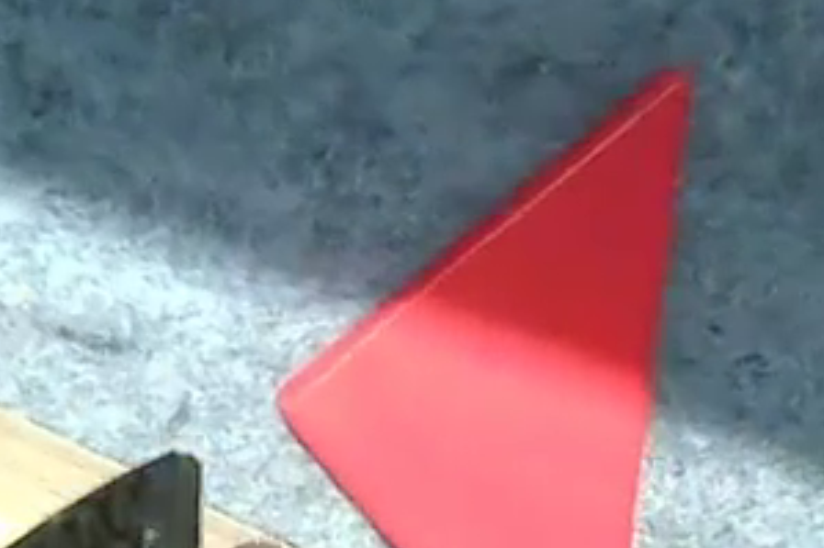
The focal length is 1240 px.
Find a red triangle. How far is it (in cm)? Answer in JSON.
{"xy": [478, 411], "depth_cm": 16.4}
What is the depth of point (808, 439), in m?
0.173
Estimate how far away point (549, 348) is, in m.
0.163
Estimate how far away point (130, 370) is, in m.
0.171
